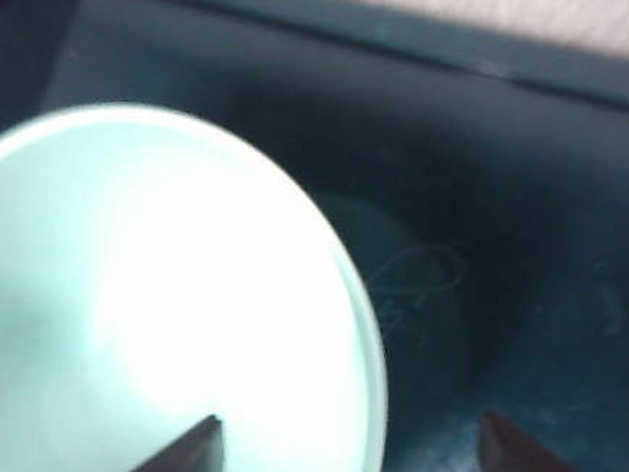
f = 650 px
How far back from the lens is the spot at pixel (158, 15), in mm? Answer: 202 millimeters from the camera.
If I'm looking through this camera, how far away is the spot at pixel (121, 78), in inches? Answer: Roughly 8.0 inches from the viewpoint.
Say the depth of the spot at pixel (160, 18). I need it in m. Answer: It's 0.202 meters away.
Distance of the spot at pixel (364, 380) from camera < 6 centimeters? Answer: No
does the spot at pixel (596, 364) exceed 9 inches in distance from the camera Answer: No
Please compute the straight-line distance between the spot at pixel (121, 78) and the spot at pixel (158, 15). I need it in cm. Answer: It comes to 2.2 centimeters.
